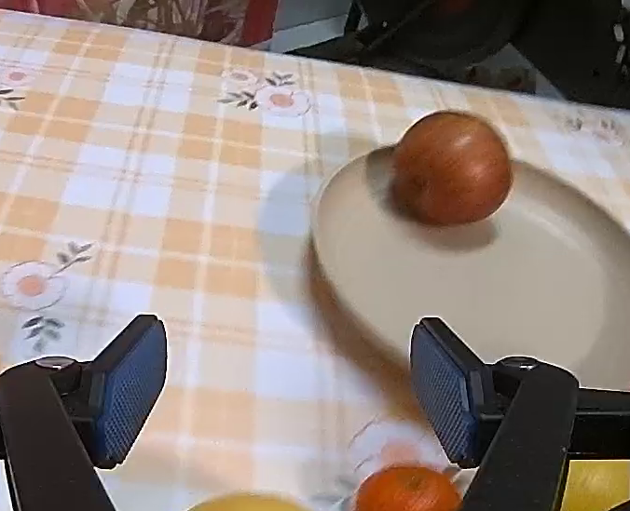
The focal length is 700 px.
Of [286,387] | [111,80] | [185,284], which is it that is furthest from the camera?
[111,80]

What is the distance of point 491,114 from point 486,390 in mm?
449

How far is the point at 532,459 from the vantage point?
7.9 centimetres

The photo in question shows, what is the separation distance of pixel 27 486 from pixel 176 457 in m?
0.196

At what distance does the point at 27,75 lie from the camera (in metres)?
0.427

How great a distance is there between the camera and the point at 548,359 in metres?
0.332

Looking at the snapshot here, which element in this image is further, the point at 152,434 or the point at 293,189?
the point at 293,189

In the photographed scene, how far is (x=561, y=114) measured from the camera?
550 mm

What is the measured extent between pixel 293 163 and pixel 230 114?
59 millimetres

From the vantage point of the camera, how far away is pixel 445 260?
37.1cm

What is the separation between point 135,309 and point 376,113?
25.1cm

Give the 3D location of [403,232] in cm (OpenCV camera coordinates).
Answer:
(4.8, -1.2, 37.8)

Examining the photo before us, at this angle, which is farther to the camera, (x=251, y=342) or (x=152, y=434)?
(x=251, y=342)

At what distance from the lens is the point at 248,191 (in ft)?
1.270

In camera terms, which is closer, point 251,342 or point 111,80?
point 251,342

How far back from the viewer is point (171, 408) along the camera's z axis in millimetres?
275

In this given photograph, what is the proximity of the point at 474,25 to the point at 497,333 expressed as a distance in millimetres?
1192

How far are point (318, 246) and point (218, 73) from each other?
0.209 metres

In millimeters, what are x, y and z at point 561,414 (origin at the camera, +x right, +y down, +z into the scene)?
(34, 23, 91)

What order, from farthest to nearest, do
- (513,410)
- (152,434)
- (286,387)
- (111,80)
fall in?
(111,80) > (286,387) > (152,434) > (513,410)

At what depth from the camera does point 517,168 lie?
0.419 meters

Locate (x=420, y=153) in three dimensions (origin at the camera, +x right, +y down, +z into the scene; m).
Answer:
(0.055, -0.053, 0.360)

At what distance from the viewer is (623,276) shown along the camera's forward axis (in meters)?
0.375
